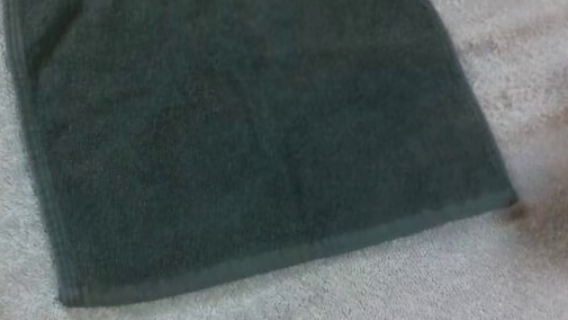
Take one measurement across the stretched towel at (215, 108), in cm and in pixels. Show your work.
Physical span ≈ 29.1 cm
Endpoints: (28, 150), (454, 55)
Span in pixels = √((454 − 28)² + (150 − 55)²) = 436 px
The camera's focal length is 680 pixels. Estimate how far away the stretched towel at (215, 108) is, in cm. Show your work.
Distance from the camera = focal length × physical span ÷ span in pixels = 680 × 29.1 ÷ 436 = 45.4 cm
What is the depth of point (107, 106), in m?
0.414
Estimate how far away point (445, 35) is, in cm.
48.1
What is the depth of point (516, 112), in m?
0.471
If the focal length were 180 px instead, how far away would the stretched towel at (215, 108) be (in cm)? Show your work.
Distance from the camera = focal length × physical span ÷ span in pixels = 180 × 29.1 ÷ 436 = 12.0 cm
